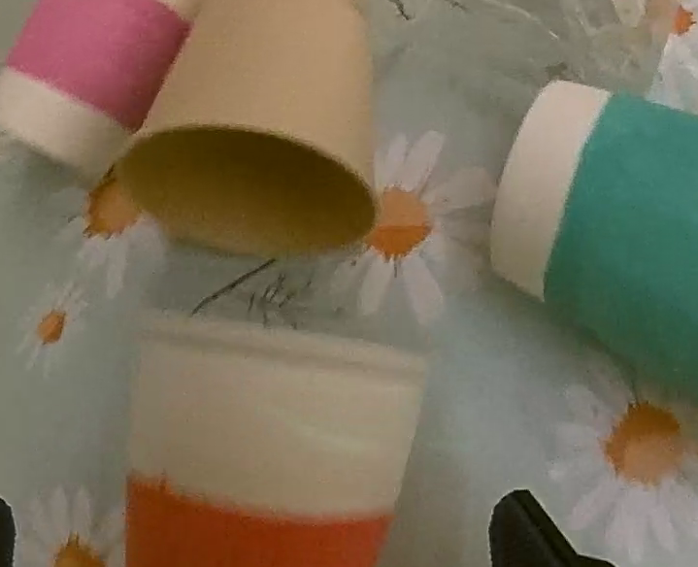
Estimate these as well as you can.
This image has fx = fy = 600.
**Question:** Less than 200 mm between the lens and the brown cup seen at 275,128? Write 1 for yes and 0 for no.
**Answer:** 1

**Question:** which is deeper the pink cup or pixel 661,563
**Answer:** pink cup

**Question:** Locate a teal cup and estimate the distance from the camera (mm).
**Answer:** 682,265, 104 mm

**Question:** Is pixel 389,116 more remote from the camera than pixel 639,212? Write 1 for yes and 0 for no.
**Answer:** 1

